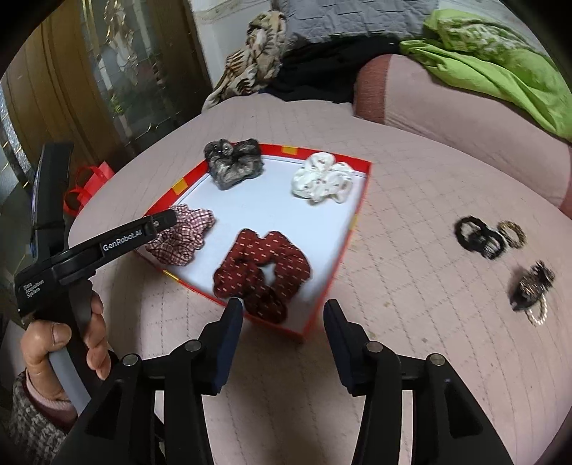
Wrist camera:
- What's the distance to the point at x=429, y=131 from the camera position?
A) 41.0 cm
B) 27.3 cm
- A
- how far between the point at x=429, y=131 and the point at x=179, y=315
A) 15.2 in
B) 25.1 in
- B
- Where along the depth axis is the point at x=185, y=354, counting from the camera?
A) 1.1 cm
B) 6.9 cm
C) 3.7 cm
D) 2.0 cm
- B
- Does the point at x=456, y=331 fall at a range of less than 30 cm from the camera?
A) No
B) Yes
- B
